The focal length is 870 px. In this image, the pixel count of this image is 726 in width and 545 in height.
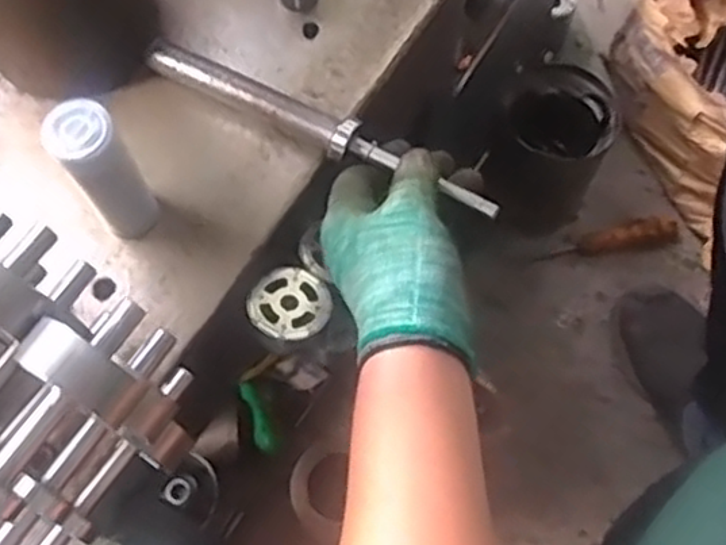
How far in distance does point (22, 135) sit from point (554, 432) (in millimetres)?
609

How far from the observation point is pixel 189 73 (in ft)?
1.82

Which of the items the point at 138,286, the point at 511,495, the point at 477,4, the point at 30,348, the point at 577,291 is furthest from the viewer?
the point at 577,291

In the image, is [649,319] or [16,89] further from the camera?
[649,319]

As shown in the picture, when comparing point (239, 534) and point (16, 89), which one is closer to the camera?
point (16, 89)

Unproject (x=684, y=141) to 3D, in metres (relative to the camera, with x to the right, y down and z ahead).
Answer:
(0.354, -0.145, 0.951)

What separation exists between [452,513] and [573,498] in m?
0.55

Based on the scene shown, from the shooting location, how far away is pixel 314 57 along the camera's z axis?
0.58m

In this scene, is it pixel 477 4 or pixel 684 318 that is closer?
pixel 477 4

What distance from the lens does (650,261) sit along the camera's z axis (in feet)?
3.28

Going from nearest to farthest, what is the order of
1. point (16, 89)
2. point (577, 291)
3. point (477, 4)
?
1. point (16, 89)
2. point (477, 4)
3. point (577, 291)

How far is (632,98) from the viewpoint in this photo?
0.99m

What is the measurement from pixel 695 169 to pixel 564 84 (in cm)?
19.7

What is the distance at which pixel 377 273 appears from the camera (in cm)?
46.0

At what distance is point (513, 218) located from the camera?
3.403 ft

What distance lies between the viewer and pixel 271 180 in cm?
54.6

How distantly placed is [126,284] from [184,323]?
44 millimetres

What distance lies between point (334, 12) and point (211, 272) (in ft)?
0.69

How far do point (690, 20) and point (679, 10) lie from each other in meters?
0.02

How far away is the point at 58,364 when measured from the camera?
1.099 feet

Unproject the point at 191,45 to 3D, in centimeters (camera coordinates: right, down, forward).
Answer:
(-11.8, -15.5, 58.8)

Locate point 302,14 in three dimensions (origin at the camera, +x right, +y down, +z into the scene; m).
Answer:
(-0.042, -0.179, 0.595)

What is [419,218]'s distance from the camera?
0.47 metres
